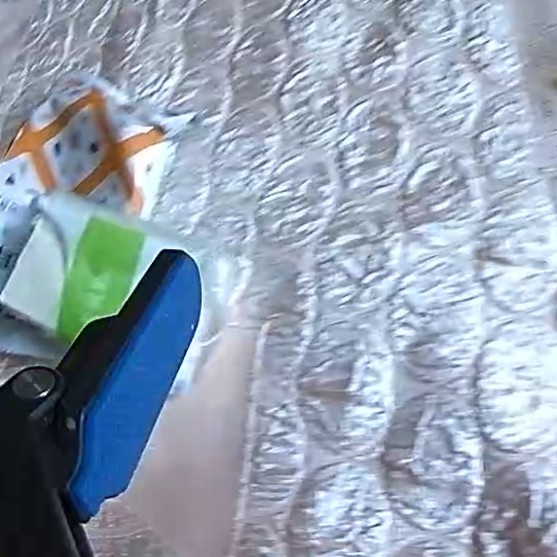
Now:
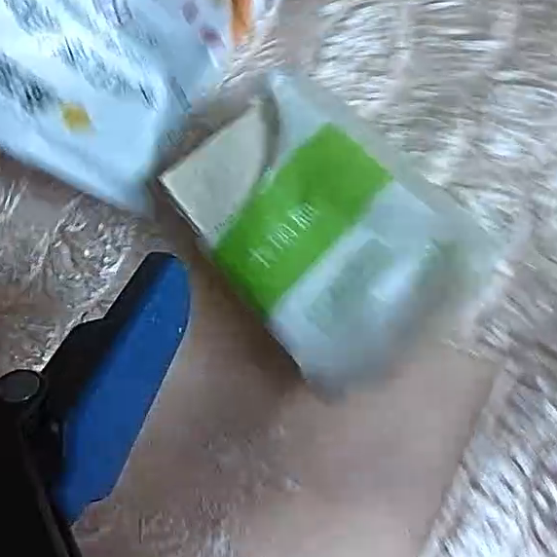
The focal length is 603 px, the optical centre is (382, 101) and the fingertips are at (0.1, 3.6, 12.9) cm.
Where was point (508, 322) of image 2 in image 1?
[256, 298]
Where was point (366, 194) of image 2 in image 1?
[134, 252]
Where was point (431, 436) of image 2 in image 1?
[226, 390]
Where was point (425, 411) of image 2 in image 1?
[218, 374]
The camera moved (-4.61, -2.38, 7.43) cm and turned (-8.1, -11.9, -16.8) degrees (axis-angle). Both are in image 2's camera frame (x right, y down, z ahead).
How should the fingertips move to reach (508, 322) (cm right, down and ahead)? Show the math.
Match in image 1: (256, 298)
Lens distortion: too large to triangulate
Estimated depth ≈ 13.7 cm
Right of the camera ≈ 3.1 cm
Down from the camera ≈ 5.4 cm
Offset = (right, down, depth) − fingertips = (3.1, 5.4, 13.7) − (0.1, 3.6, 12.9) = (3.0, 1.8, 0.8) cm
If I closed now, would that point be between the fingertips? no
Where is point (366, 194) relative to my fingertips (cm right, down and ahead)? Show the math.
Match in image 1: (134, 252)
Lens distortion: too large to triangulate
Estimated depth ≈ 13.6 cm
Right of the camera = (x − centre x) × depth / focal length = (366 − 382) × 13.6 / 603 = -0.4 cm
Down from the camera = (y − centre y) × depth / focal length = (194 − 101) × 13.6 / 603 = 2.1 cm
Offset = (right, down, depth) − fingertips = (-0.4, 2.1, 13.6) − (0.1, 3.6, 12.9) = (-0.5, -1.5, 0.7) cm
If I closed now, would that point be between the fingertips? maybe
